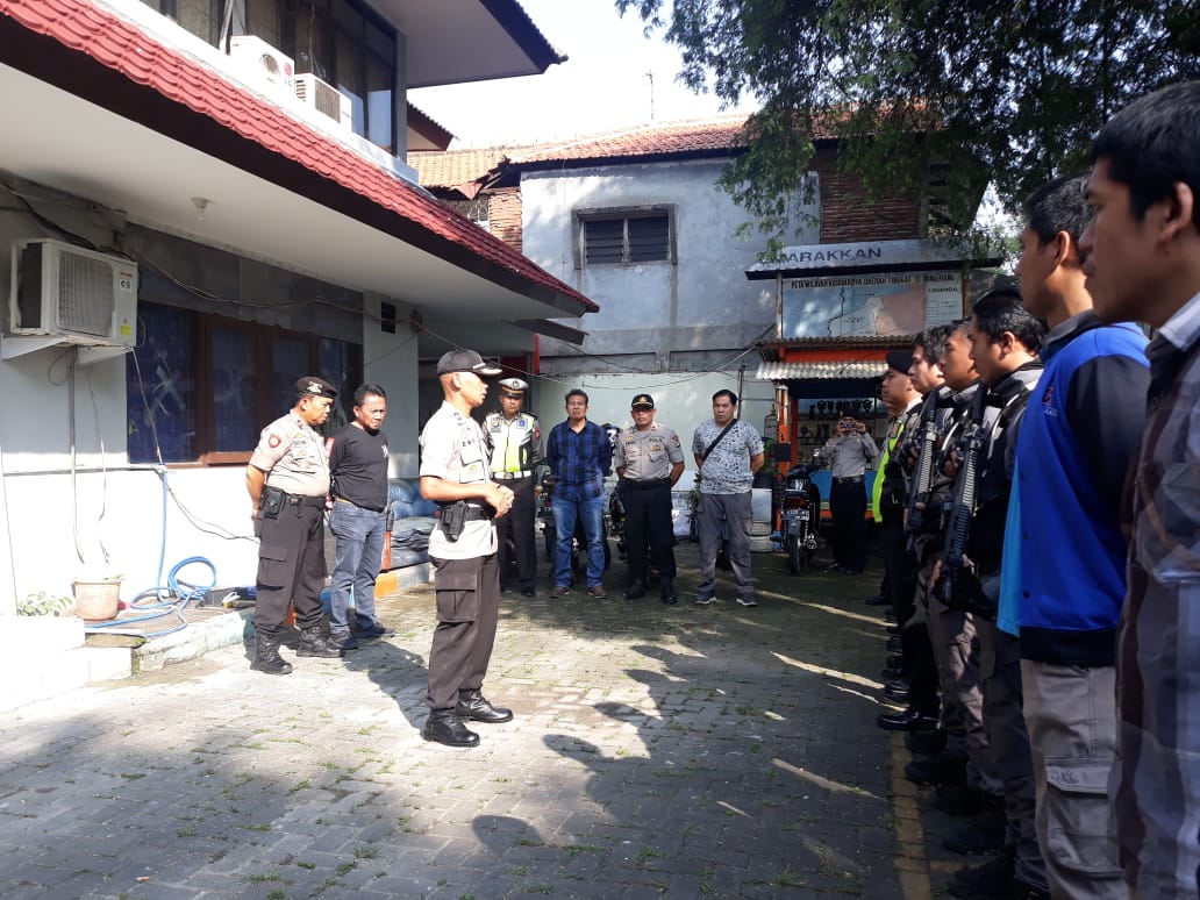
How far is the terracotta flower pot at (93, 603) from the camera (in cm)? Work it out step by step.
Endpoints: (74, 600), (120, 600)
Real size ≈ 31.9 cm
Size in pixels = 120 - 74 = 46 px
Focal length ≈ 870 px
Distance = focal length × real size / size in pixels = 870 × 31.9 / 46 = 603.3 cm
